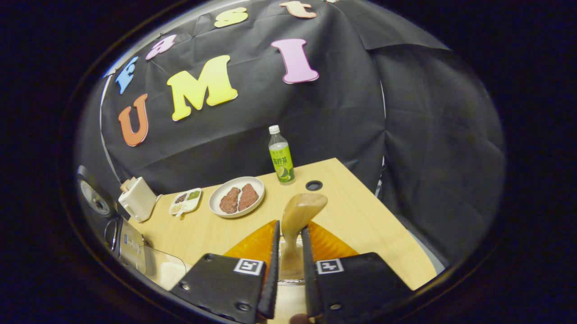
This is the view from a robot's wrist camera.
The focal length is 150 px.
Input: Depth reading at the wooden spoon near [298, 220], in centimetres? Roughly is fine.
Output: 11 cm
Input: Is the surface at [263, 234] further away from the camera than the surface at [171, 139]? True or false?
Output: false
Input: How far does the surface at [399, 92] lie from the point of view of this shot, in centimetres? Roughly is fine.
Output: 46 cm
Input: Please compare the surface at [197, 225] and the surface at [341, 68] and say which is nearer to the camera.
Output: the surface at [197, 225]
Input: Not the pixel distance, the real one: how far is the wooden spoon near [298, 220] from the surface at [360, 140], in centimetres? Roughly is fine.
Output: 73 cm
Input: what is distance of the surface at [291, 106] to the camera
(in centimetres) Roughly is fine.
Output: 59 cm
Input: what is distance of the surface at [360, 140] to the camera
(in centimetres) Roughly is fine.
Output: 70 cm
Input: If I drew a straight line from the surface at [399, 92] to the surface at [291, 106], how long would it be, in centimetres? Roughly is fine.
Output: 56 cm
